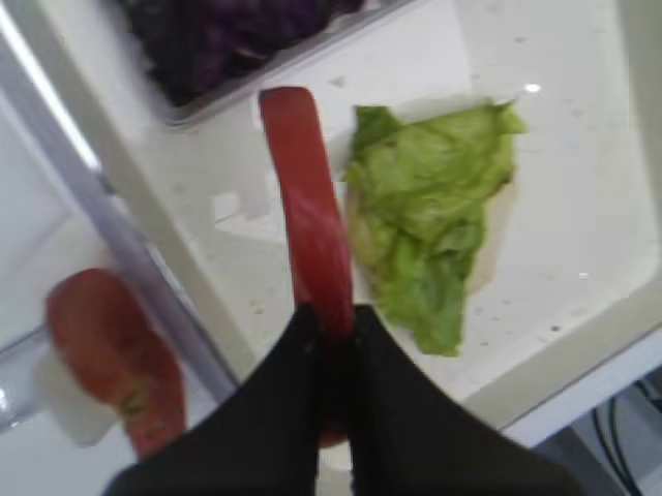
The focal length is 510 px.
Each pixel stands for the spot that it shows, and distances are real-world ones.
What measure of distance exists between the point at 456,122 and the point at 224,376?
0.533 ft

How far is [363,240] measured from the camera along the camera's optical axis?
23.8cm

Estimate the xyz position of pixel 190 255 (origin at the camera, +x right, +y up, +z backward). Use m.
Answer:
(-0.065, -0.015, -0.233)

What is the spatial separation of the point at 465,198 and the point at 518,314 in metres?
0.105

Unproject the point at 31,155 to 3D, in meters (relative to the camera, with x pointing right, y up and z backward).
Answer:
(-0.122, 0.028, -0.207)

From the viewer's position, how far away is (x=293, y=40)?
201 mm

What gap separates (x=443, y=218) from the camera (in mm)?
225

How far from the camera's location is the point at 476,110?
0.705 feet

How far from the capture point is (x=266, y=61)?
0.631 feet

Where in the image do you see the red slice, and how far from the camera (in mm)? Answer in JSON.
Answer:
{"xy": [310, 223], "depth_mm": 103}

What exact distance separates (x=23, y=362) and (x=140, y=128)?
4.66 inches

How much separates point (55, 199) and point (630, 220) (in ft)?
0.976

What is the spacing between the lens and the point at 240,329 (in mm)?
250

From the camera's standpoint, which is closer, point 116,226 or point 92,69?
point 92,69

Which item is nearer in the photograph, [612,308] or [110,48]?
[110,48]

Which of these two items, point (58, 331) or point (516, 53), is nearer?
point (58, 331)

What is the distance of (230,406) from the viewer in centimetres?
7.5

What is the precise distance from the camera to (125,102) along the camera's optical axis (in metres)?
0.209
